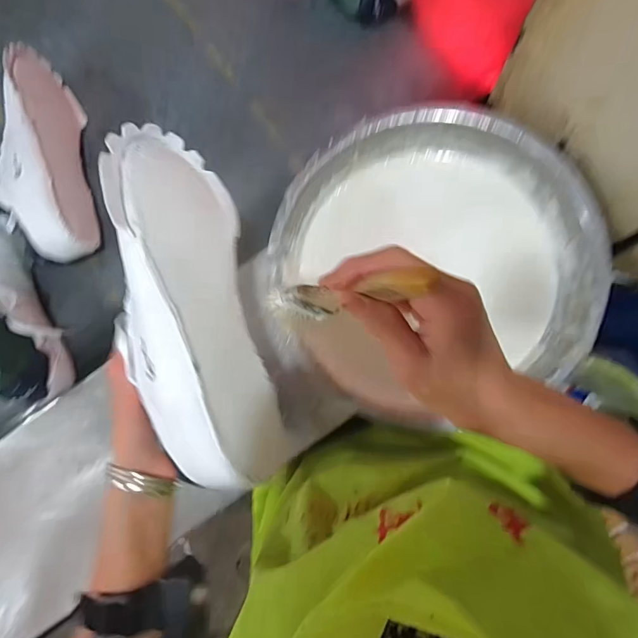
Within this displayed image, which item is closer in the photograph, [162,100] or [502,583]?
[502,583]

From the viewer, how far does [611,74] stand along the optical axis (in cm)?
33.4

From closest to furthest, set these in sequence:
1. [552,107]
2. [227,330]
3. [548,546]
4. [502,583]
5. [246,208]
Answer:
[502,583]
[548,546]
[227,330]
[552,107]
[246,208]

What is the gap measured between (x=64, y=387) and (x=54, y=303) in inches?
5.16

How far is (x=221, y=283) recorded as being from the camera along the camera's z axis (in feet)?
1.112

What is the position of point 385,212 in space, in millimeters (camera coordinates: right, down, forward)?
(82, -132, 504)

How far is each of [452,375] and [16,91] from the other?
637mm

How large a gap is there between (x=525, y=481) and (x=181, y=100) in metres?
0.671

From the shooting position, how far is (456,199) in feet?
1.599

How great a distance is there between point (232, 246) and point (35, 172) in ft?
1.159

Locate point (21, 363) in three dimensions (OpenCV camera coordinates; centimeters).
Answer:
(-37.2, 5.6, 50.8)

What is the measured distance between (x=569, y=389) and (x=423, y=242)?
0.736m

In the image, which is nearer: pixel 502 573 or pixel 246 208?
pixel 502 573

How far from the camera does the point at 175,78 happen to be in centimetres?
61.9

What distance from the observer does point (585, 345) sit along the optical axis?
0.388 m

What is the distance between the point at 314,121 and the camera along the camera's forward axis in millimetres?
575

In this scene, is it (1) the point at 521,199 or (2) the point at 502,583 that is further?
(1) the point at 521,199

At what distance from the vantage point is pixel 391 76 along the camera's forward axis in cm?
56.6

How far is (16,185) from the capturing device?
0.529 metres

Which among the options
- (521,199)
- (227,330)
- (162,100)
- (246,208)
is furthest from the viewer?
(162,100)

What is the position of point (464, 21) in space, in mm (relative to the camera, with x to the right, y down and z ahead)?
(204, -418, 571)

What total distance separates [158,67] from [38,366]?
0.474 metres

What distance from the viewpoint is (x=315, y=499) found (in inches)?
15.84
